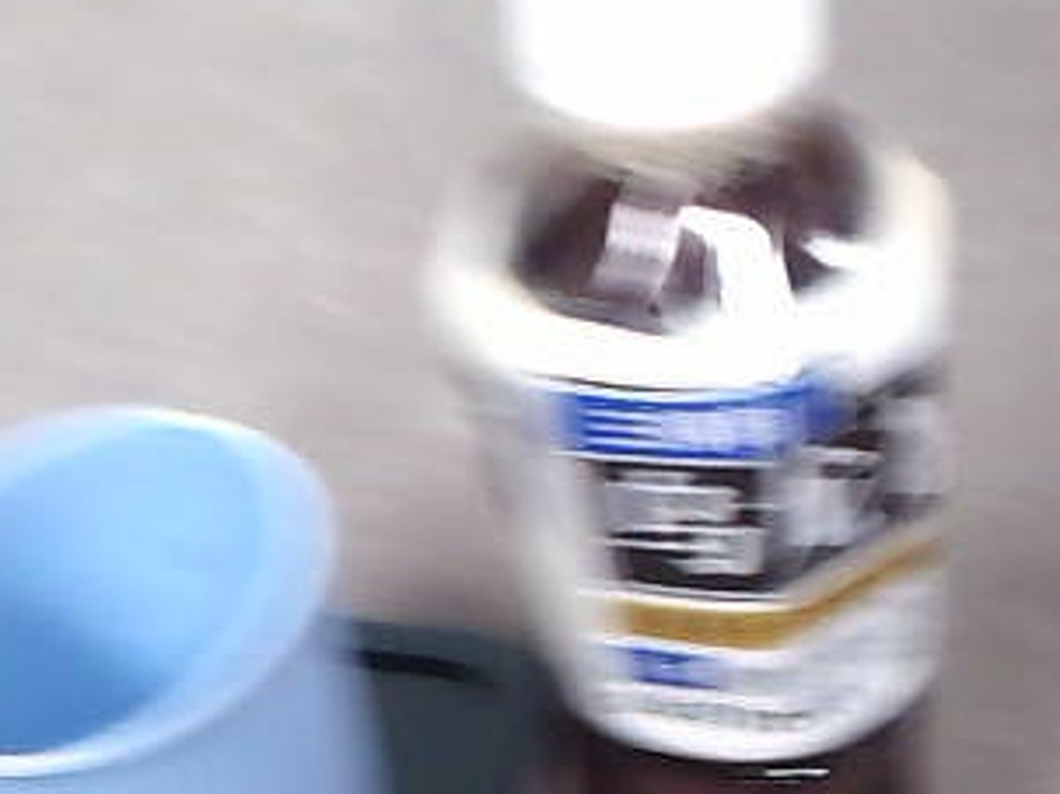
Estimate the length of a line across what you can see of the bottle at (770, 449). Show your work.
Real size ≈ 5.8 cm
Endpoints: (489, 446), (944, 452)
Apparent size = √((944 - 489)² + (452 - 446)²) = 455 px
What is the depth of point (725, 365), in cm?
18.1
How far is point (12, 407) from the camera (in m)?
0.499
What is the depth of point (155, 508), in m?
0.305
